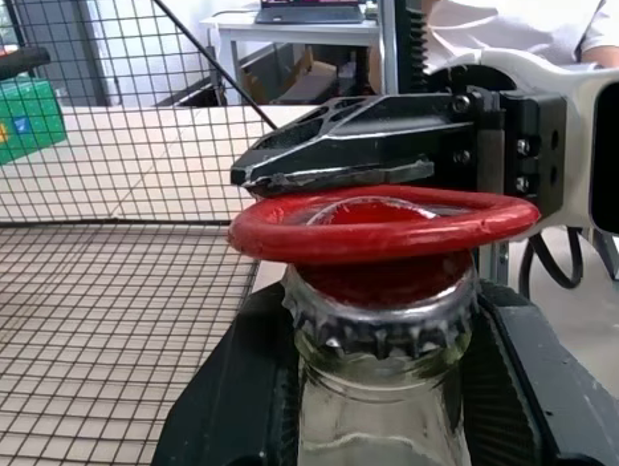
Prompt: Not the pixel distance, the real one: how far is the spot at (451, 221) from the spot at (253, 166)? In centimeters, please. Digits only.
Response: 3.5

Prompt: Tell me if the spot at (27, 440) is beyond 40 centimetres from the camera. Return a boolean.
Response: False

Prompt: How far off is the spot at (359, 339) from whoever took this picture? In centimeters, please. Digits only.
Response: 6.4

